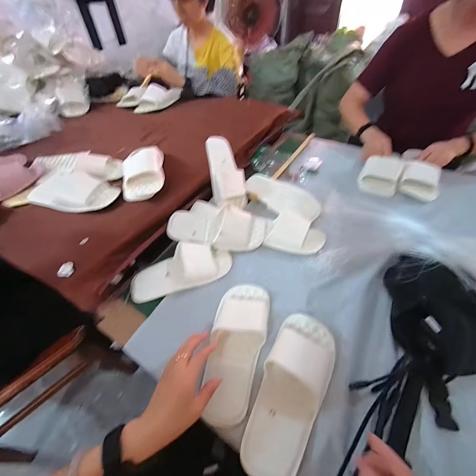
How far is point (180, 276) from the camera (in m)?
0.520
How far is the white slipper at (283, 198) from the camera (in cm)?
69.5
